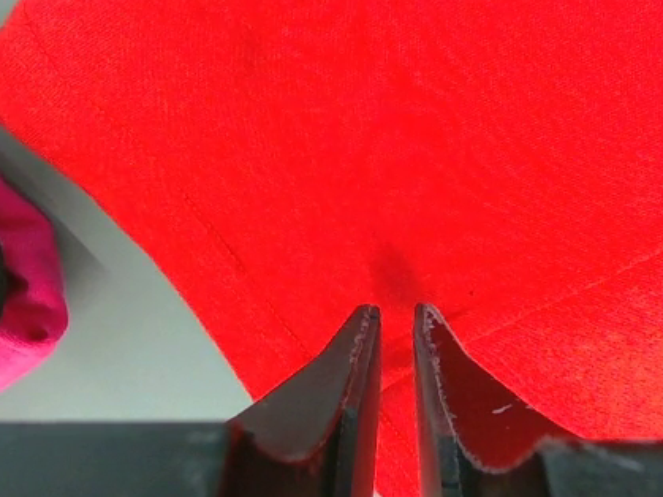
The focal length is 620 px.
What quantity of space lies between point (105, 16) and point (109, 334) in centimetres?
10.6

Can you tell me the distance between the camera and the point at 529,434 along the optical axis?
0.07 m

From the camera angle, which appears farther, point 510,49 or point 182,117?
point 182,117

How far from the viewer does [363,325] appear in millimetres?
128

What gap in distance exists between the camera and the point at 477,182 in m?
0.14

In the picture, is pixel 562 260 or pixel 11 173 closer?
pixel 562 260

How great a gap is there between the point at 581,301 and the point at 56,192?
151 millimetres

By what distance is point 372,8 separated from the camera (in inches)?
5.13

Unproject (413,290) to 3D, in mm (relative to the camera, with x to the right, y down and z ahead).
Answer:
(21, 11, 157)

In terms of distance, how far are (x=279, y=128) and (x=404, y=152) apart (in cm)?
3.2

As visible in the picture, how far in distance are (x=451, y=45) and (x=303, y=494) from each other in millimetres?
105

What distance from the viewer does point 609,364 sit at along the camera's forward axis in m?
0.15

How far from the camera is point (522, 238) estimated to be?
0.14 meters

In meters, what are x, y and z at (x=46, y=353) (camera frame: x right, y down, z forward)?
(-0.077, 0.029, 0.176)

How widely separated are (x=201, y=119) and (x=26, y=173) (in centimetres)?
6.6

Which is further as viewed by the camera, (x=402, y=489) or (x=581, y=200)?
(x=402, y=489)

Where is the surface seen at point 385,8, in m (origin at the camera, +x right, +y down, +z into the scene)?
(0.011, -0.051, 0.129)

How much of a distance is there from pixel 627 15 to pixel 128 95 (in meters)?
0.12

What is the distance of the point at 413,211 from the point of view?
148 mm

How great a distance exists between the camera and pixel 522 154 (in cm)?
13.3

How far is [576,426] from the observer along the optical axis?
15.8cm

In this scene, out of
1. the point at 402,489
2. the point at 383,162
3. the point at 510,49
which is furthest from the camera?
the point at 402,489

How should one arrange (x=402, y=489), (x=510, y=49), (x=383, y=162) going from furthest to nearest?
(x=402, y=489)
(x=383, y=162)
(x=510, y=49)
